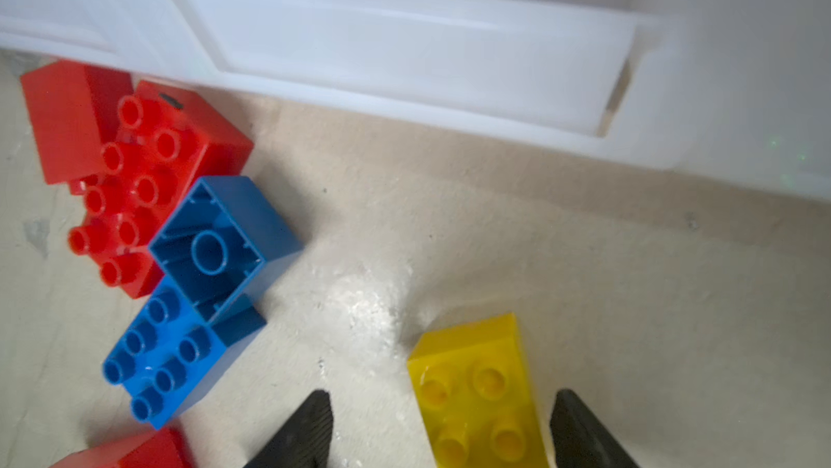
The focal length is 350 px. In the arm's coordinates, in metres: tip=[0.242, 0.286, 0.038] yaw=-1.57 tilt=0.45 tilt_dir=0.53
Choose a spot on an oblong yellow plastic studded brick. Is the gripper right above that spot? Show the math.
Oblong yellow plastic studded brick: pixel (481, 421)
Where the gripper would land: (440, 410)
Error right in the picture ≈ 0.011 m
Error up in the picture ≈ -0.002 m
Picture right, in the arm's axes = (cos(yaw), sin(yaw)) = (cos(-1.57), sin(-1.57)) = (0.001, -1.000)
Picture up, in the arm's axes = (-sin(yaw), cos(yaw)) = (1.000, 0.001)
Move = error right · picture right + error up · picture up = 0.011 · (0.001, -1.000) + (-0.002) · (1.000, 0.001) = (-0.002, -0.011) m
New position = tip + move = (0.242, 0.286) + (-0.002, -0.011) = (0.240, 0.275) m
Length of the move = √((-0.002)² + (-0.011)²) = 0.011 m
Lined up (within 0.02 m)? 0.011 < 0.02, so yes
